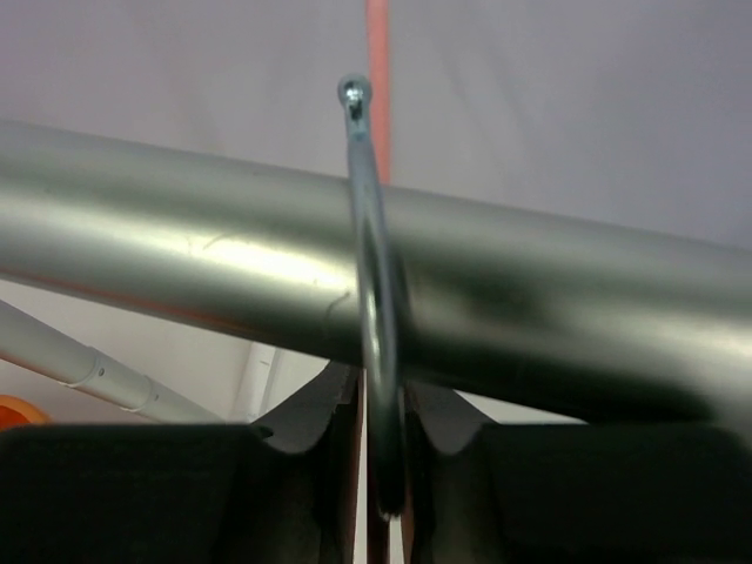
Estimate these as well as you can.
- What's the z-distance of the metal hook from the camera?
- 9.1 cm
